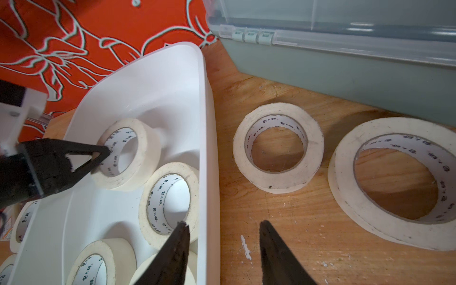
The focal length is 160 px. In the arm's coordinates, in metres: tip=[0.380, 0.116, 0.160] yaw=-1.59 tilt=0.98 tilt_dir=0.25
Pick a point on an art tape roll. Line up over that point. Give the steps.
Art tape roll: pixel (395, 133)
Where the gripper would land: (264, 227)
Error right in the picture ≈ 0.153 m
Error up in the picture ≈ 0.085 m
Picture right, in the arm's axes = (cos(yaw), sin(yaw)) = (cos(-1.59), sin(-1.59)) = (-0.019, -1.000)
Picture up, in the arm's axes = (-sin(yaw), cos(yaw)) = (1.000, -0.019)
Move = error right × picture right + error up × picture up = 0.153 × (-0.019, -1.000) + 0.085 × (1.000, -0.019) = (0.082, -0.155) m
New position = tip + move = (0.380, 0.116) + (0.082, -0.155) = (0.462, -0.039) m
Distance to move = √(0.082² + (-0.155)²) = 0.175 m
Lined up already (within 0.02 m)? 0.175 ≥ 0.02, so no
